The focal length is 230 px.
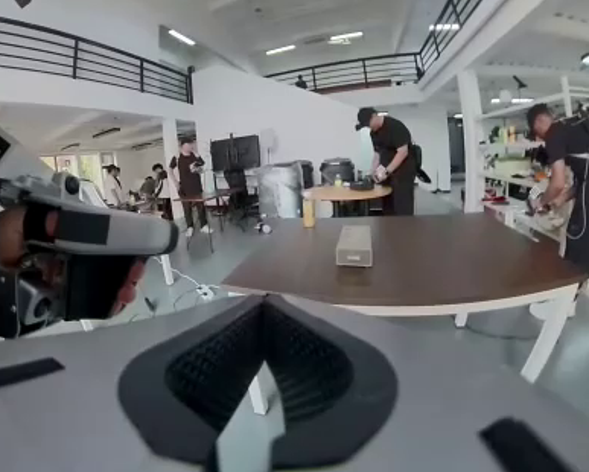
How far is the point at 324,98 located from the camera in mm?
3985

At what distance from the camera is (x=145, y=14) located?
2885 mm

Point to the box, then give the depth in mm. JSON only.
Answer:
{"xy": [355, 247], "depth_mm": 790}

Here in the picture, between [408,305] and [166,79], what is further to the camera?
[166,79]

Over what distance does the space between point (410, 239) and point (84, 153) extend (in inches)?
354.66

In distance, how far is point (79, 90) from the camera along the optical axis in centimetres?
221.0

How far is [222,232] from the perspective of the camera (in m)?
3.70

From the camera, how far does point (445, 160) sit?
5480mm

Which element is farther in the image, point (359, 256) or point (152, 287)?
point (152, 287)

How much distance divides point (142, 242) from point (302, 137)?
4.58 metres

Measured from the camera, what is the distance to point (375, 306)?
2.023 ft

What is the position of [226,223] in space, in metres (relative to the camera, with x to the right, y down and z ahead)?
(-1.293, -0.223, 4.239)

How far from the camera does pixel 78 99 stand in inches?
88.20

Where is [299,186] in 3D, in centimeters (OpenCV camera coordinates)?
(7.6, -72.7, 335.1)

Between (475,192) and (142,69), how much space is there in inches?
253.35

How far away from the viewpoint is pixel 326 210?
3.12 meters

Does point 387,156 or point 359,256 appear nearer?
point 359,256

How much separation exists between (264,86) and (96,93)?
3.30m
